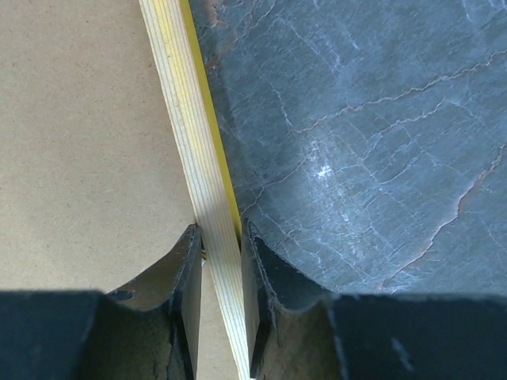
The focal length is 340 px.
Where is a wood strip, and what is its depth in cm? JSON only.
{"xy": [168, 21], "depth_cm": 13.0}
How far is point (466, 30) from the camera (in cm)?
13.1
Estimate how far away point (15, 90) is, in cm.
15.5
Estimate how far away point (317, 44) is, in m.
0.138
